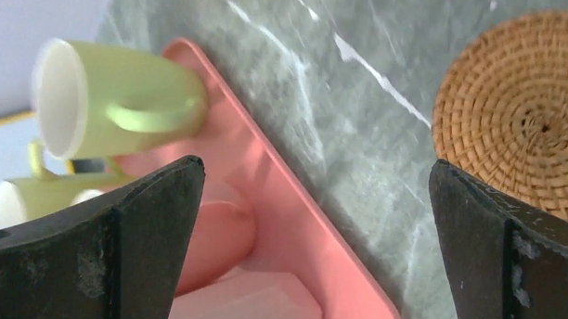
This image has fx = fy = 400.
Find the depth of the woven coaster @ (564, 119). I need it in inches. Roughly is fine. 7 inches
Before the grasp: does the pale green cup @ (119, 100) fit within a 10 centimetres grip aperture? yes
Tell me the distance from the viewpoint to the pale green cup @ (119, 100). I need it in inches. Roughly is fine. 10 inches
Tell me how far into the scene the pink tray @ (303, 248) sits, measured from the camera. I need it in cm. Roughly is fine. 27 centimetres
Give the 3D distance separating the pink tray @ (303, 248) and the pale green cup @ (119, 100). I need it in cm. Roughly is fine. 16 centimetres
